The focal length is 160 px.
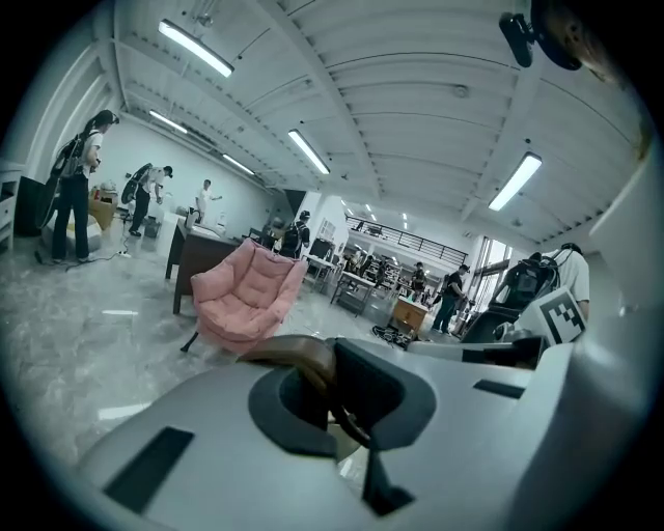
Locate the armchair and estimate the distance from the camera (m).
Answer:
(247, 297), 1.127 m

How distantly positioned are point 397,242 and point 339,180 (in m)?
2.44

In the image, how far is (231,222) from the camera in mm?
4578

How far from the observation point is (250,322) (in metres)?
0.88

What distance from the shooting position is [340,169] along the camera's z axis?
124.82 inches

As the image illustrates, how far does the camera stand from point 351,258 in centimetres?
432.1

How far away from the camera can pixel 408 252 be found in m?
4.42

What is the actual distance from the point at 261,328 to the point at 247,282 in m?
0.53

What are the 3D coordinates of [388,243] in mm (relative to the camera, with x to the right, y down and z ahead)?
(1693, -642, 4520)

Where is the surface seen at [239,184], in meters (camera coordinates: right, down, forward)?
(-3.038, -2.637, 4.350)

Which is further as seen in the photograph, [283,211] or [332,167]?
[283,211]

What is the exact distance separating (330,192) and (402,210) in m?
1.97

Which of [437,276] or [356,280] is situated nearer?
[356,280]

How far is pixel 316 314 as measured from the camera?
2.48m

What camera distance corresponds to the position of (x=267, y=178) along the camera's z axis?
4.45 meters

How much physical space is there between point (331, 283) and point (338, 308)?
0.99 metres

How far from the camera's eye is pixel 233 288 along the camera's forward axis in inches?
43.30

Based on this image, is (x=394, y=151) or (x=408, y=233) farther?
(x=408, y=233)
